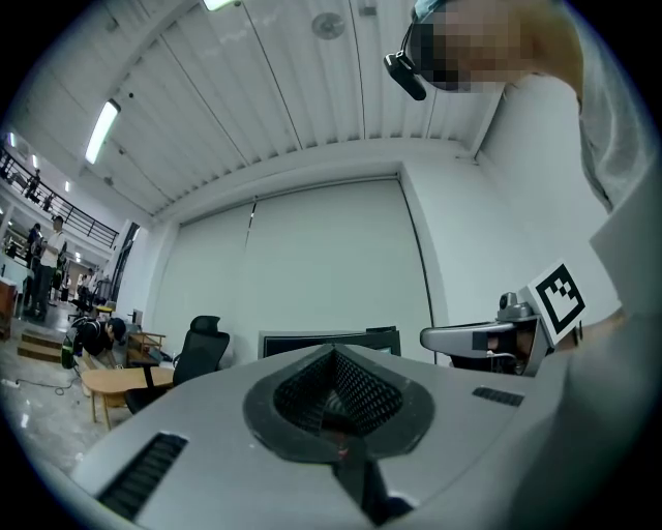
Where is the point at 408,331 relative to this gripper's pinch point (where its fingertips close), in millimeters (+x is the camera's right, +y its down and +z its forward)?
(561, 438, 949)

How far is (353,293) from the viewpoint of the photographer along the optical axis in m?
1.231

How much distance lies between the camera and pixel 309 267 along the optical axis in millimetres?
1372

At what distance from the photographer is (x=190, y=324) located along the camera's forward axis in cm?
108.9

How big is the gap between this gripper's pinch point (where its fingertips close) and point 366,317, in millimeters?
1125

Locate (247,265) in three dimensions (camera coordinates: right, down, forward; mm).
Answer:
(-875, -10, 1504)

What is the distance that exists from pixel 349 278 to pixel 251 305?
932 millimetres

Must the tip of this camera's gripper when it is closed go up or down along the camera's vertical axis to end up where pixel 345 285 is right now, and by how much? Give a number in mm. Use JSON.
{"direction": "down", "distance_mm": 100}

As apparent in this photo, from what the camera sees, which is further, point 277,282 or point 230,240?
point 230,240

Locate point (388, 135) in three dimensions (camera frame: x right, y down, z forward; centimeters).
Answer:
(62.4, -146.4, 138.3)

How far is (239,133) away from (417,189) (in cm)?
195.0

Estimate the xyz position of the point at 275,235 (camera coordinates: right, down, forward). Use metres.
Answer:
(-0.591, -0.324, 1.561)

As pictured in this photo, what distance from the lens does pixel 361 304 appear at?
1.189 m

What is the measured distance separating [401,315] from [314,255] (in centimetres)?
88.7

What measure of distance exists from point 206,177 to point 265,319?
2.160 metres

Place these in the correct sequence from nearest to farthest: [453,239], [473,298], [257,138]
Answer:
1. [473,298]
2. [453,239]
3. [257,138]

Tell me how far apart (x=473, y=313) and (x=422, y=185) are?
3.768ft

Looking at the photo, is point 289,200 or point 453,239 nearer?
point 453,239

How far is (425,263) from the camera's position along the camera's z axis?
3.923ft

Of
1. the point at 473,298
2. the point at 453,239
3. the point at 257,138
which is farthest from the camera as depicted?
the point at 257,138

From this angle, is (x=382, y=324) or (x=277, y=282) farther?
(x=277, y=282)

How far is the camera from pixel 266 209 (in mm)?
1726

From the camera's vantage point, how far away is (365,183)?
5.232 feet

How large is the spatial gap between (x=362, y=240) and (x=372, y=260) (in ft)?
0.681

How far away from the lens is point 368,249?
1.331m

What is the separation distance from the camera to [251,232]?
1.646 metres

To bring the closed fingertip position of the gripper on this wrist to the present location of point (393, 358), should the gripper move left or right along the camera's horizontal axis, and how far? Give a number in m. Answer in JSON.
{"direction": "right", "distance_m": 0.031}
